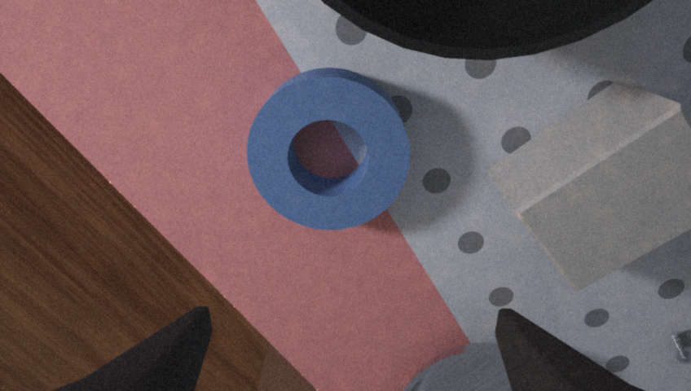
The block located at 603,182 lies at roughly 151 mm from the camera.
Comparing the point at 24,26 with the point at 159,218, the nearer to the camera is the point at 24,26.
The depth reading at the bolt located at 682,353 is 230 mm.
